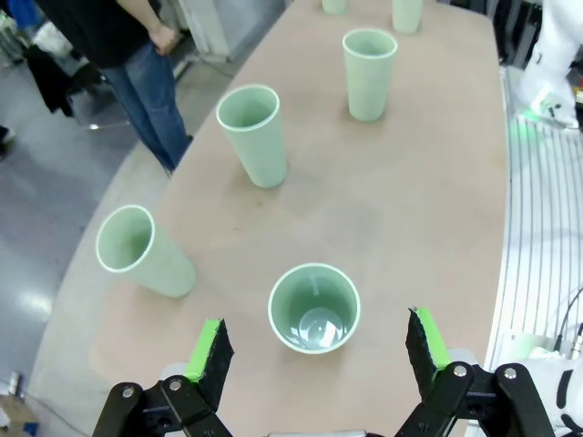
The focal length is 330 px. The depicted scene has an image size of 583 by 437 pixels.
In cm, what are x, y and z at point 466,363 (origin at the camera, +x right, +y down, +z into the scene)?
(5.4, 4.3, 8.7)

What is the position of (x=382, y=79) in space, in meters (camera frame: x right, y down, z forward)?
(0.145, -0.241, 0.497)

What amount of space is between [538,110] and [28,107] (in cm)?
407.1

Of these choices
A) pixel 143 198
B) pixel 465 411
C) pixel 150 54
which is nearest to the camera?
pixel 465 411

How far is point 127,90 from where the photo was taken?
1.189 metres

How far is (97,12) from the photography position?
770 mm

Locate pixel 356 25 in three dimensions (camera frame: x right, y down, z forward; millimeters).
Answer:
(165, -526, 752)

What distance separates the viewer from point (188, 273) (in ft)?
1.554

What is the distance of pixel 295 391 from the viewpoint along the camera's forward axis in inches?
16.31

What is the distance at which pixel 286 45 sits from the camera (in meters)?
0.738

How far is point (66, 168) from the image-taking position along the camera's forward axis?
6.532ft

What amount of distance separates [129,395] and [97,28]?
118.5 centimetres

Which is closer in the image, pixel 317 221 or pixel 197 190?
pixel 317 221

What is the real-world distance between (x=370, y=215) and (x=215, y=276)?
262mm

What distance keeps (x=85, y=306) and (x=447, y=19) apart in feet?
6.651

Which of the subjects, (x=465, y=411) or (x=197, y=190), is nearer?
(x=465, y=411)

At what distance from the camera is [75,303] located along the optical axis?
59.76 inches

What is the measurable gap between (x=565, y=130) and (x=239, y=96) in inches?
35.68

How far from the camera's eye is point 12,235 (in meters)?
1.816

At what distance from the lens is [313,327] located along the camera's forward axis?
1.469ft

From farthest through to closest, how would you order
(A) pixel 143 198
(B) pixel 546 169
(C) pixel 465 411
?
(A) pixel 143 198 > (B) pixel 546 169 > (C) pixel 465 411

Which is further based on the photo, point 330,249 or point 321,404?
point 330,249

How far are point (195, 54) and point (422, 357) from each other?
2.666 m
